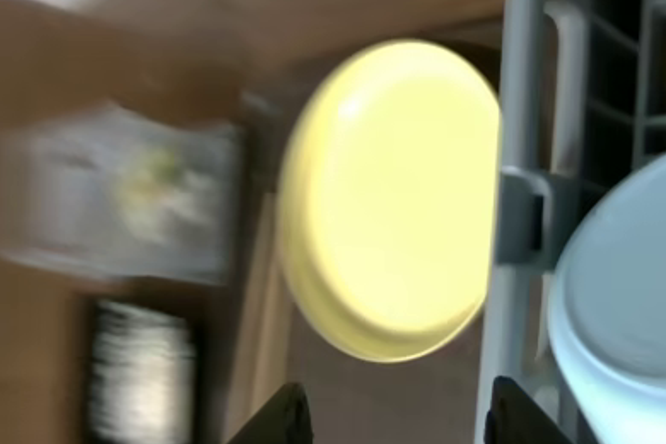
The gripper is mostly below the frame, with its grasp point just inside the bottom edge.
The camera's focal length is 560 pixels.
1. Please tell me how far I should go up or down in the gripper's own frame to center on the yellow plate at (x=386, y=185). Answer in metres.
It's 0.051m down in the gripper's frame.
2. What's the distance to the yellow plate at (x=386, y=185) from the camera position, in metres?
I'd say 0.348m.
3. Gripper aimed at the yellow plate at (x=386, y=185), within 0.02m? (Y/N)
N
